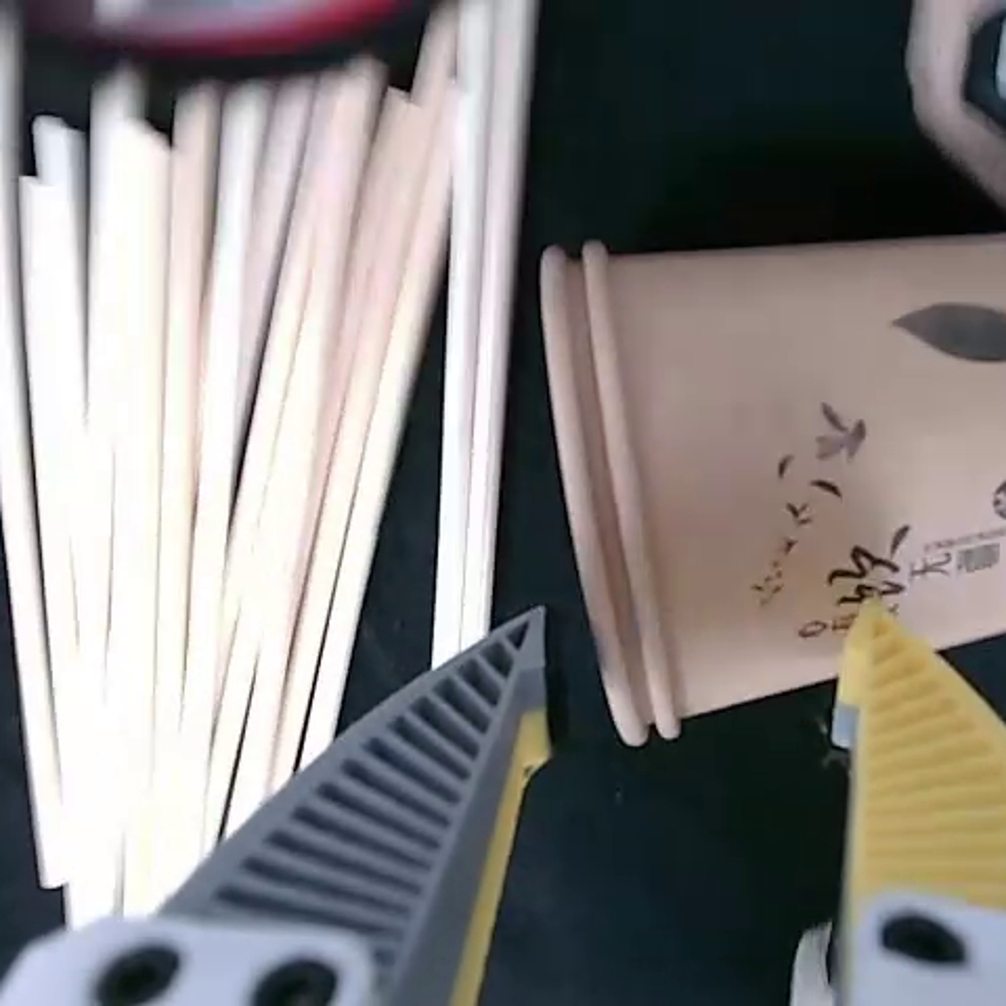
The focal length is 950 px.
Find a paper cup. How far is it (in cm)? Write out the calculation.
Position in the image: (992, 434)
Edges: (903, 242), (960, 643)
Apparent size = √((960 − 903)² + (643 − 242)²) = 405 px
Physical size ≈ 5.8 cm
Depth = focal length × physical size ÷ apparent size = 950 × 5.8 ÷ 405 = 13.6 cm
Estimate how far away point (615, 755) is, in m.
0.194
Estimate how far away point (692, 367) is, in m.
0.124
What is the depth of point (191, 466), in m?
0.193
